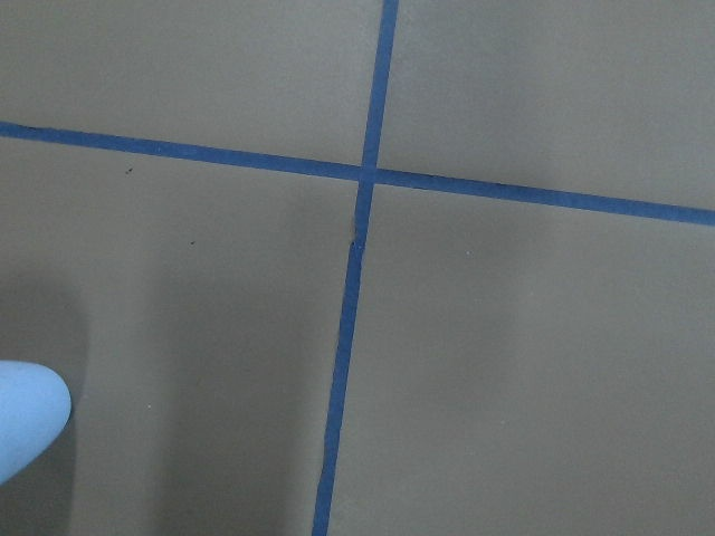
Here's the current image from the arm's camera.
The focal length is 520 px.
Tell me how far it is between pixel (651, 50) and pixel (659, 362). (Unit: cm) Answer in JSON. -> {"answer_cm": 20.5}
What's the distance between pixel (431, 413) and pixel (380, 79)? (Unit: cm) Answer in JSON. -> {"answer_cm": 22.3}
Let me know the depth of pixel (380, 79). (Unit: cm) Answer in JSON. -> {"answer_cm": 34.3}
